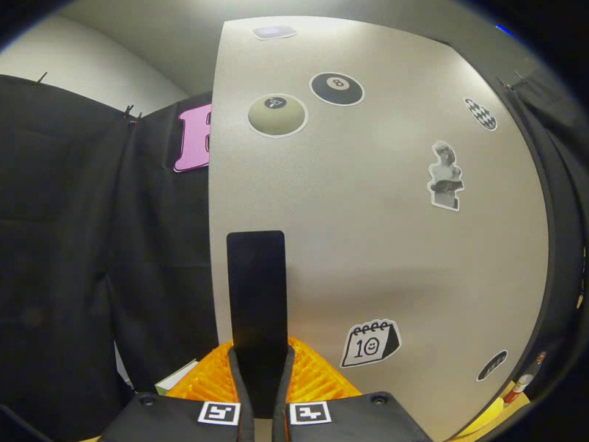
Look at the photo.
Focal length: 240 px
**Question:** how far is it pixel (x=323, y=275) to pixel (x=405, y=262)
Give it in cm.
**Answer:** 5.8 cm

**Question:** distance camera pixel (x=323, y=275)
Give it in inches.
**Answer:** 5.8 in

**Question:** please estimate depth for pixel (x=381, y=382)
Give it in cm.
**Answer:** 13.6 cm

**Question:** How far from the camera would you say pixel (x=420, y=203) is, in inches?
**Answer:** 6.0 in

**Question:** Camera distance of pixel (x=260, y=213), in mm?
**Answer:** 150 mm

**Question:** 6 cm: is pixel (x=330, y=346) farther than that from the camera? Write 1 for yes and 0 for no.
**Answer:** 1

